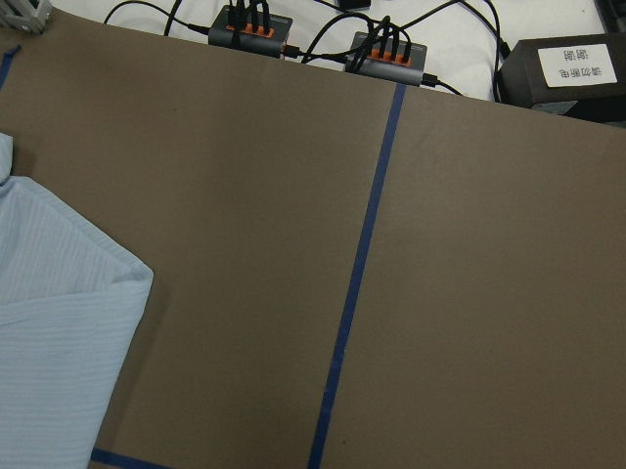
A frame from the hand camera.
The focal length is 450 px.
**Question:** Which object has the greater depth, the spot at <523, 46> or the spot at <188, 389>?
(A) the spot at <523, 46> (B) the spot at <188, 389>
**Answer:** (A) the spot at <523, 46>

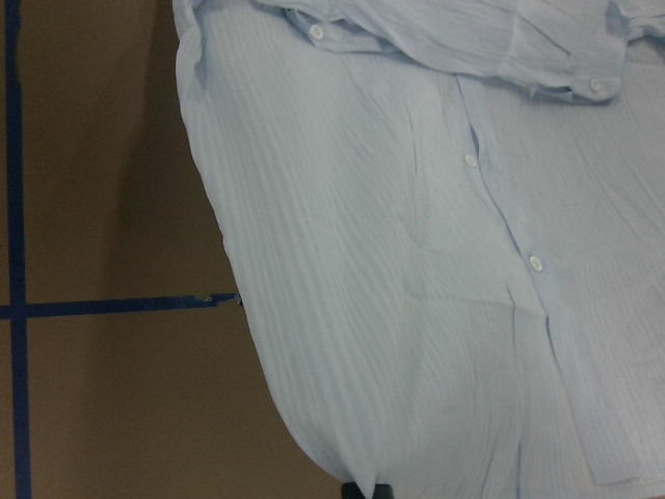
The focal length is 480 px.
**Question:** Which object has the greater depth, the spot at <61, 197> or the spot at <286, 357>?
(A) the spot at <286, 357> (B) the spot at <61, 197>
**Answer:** (B) the spot at <61, 197>

